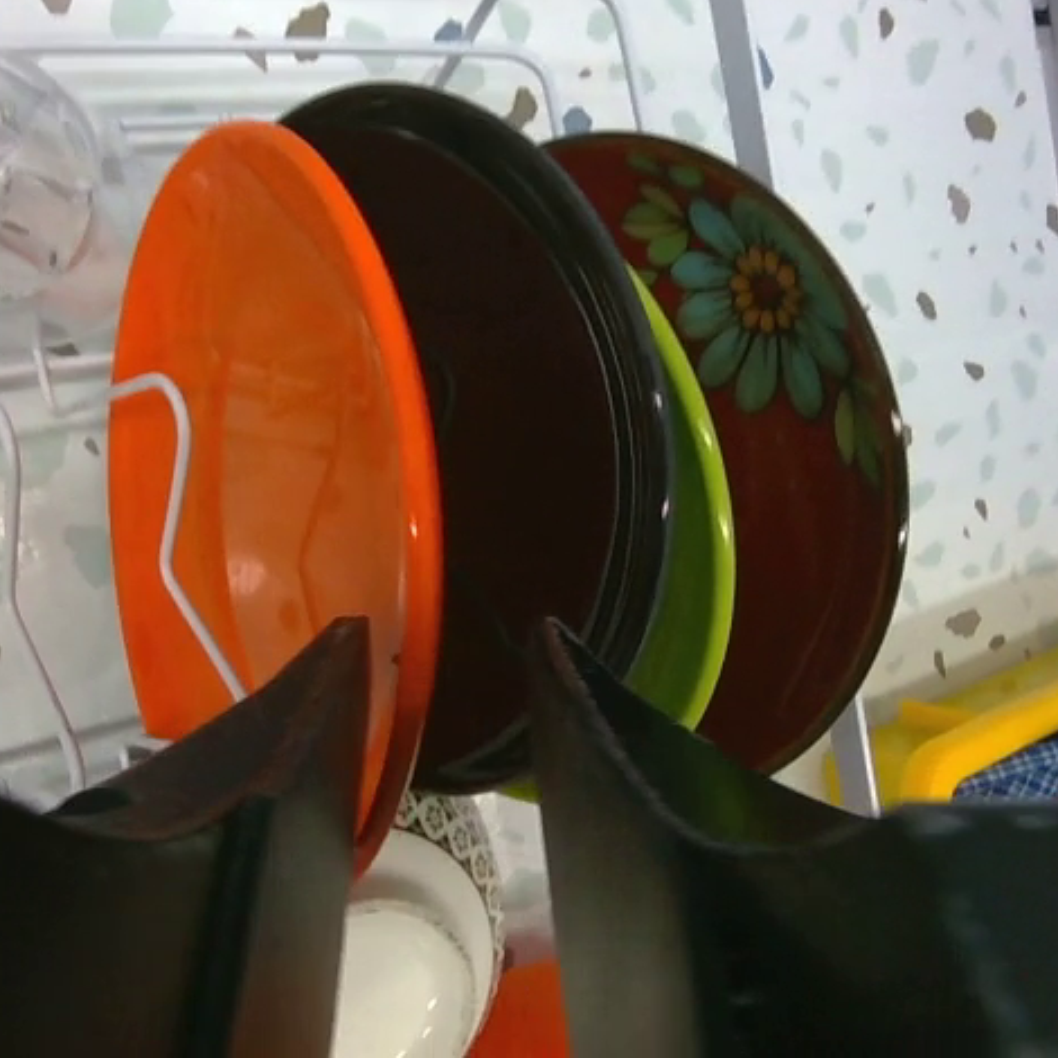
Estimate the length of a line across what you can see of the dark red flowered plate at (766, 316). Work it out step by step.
Actual size ~ 11.6 cm
Edges: (689, 147), (837, 711)
Size in pixels = sqrt((837 - 689)**2 + (711 - 147)**2) = 583 px
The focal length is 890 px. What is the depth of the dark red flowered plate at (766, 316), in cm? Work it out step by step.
Depth = focal length * actual size / size in pixels = 890 * 11.6 / 583 = 17.7 cm
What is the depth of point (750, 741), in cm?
17.9
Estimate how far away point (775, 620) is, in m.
0.18
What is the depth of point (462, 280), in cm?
16.5
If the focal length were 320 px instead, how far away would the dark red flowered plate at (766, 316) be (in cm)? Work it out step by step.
Depth = focal length * actual size / size in pixels = 320 * 11.6 / 583 = 6.4 cm
